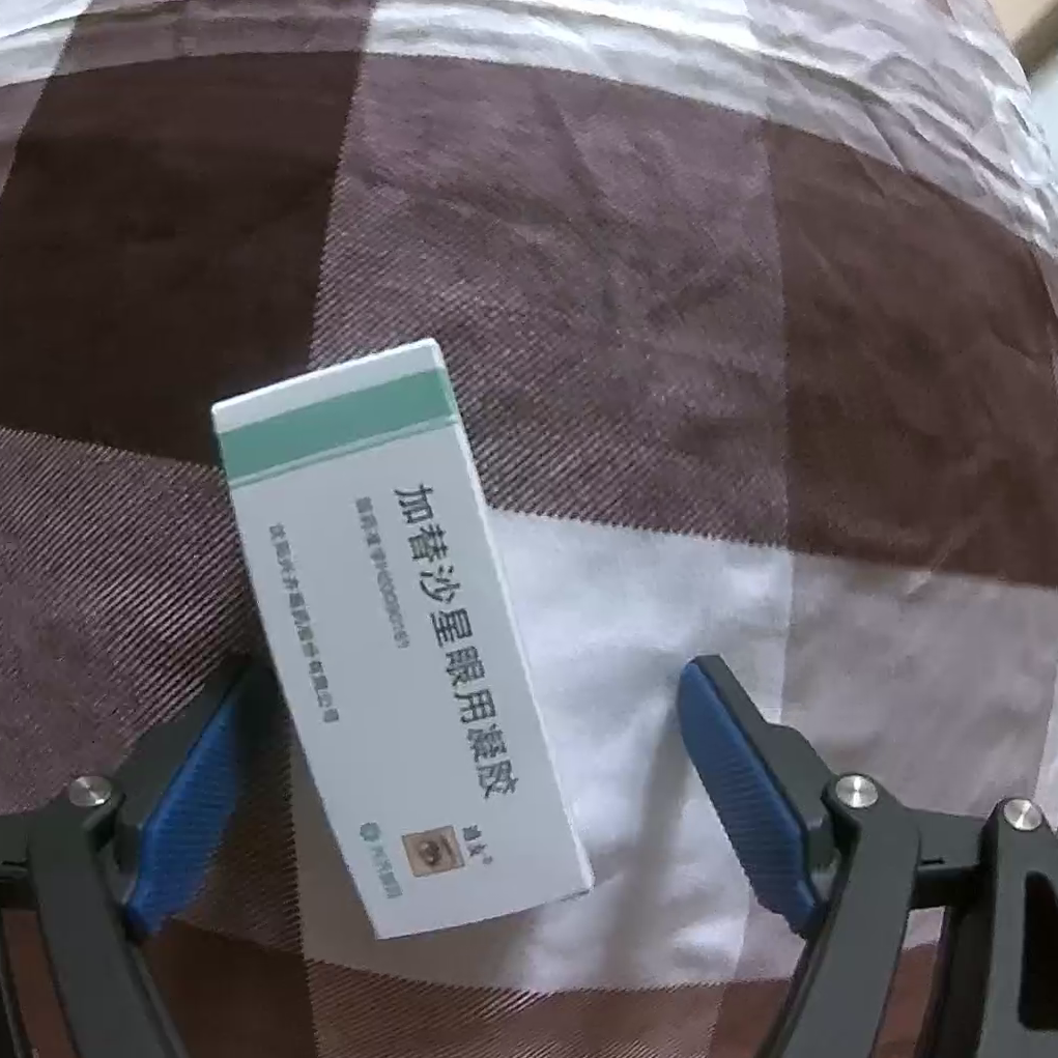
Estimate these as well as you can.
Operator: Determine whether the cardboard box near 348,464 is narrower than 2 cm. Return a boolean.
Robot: False
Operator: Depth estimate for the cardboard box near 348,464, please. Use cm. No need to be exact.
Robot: About 8 cm from the camera.
